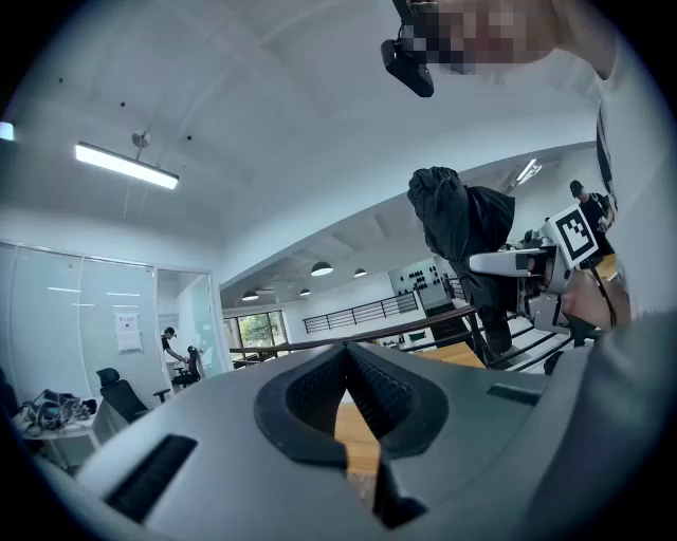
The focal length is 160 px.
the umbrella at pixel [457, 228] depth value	17 cm.
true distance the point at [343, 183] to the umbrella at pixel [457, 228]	179 cm.
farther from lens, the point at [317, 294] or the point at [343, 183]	The point at [317, 294].
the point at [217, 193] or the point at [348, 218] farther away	The point at [217, 193].
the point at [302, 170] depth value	196 cm.
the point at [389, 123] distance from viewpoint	149 cm.
